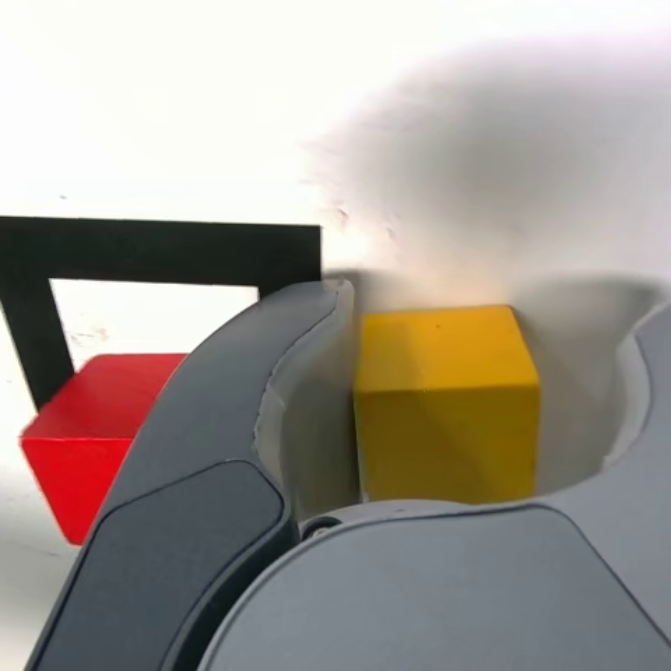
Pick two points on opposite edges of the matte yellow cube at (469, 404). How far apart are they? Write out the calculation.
True size ≈ 4.0 cm
Edge pixels: (355, 404), (538, 404)
Apparent size = 538 - 355 = 183 px
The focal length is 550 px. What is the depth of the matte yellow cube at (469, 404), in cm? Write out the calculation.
Depth = focal length * true size / apparent size = 550 * 4.0 / 183 = 12.0 cm
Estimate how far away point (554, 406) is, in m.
0.161
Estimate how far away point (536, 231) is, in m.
0.136
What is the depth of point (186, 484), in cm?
7.3
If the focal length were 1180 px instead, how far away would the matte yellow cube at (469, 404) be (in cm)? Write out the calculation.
Depth = focal length * true size / apparent size = 1180 * 4.0 / 183 = 25.8 cm
